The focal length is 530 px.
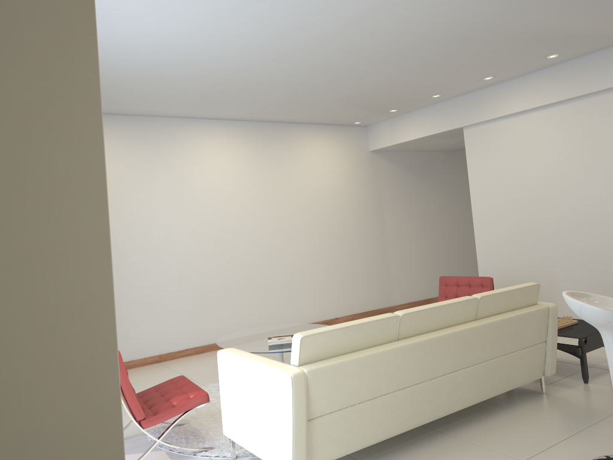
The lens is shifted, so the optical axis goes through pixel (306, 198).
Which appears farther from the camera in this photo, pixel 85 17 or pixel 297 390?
pixel 297 390

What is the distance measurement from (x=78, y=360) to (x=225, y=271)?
6.55 meters

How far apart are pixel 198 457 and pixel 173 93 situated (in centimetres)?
390

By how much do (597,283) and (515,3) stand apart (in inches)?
137

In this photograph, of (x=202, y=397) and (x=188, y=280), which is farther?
(x=188, y=280)

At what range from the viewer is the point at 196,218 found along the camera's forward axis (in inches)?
284

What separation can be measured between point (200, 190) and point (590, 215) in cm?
488

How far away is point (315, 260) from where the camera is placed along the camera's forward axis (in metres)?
8.22

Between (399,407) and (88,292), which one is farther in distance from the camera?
(399,407)

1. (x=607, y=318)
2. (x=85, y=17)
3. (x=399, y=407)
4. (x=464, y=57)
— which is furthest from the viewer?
(x=464, y=57)

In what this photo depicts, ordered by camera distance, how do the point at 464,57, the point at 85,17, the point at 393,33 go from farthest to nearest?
1. the point at 464,57
2. the point at 393,33
3. the point at 85,17

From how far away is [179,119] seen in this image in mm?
7219

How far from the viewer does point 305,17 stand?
4.23 m

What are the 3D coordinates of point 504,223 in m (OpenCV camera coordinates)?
(2.63, 0.33, 7.04)

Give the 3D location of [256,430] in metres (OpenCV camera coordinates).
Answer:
(-0.30, 1.41, 3.23)

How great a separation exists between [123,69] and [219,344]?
2926mm

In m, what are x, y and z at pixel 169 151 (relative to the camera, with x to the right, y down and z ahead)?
(-1.84, -0.63, 7.09)

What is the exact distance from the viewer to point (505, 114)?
6.86 metres

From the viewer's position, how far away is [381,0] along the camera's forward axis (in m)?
4.03

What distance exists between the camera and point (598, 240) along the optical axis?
237 inches

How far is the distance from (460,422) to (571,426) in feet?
2.43

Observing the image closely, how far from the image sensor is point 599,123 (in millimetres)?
5963

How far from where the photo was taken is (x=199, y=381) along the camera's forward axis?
18.6ft
